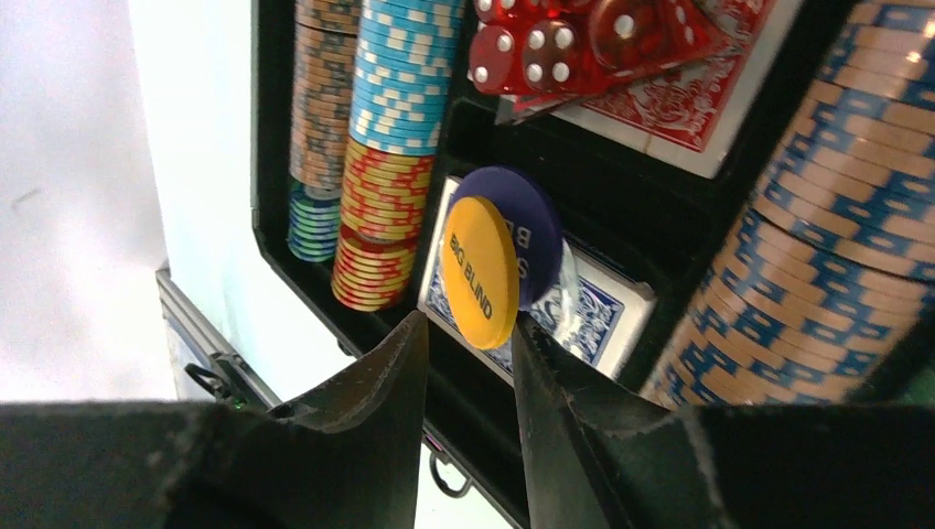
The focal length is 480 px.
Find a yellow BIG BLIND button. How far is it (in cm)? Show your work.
Pixel: (479, 252)
Edge pixels: (470, 196), (489, 348)
Apparent span = √((489 − 470)² + (348 − 196)²) = 153 px
Real span ≈ 4.6 cm
Distance from the camera = focal length × real span ÷ apparent span = 480 × 4.6 ÷ 153 = 14.4 cm
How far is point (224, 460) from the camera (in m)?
0.033
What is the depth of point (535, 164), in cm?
16.7
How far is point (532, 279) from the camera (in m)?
0.149
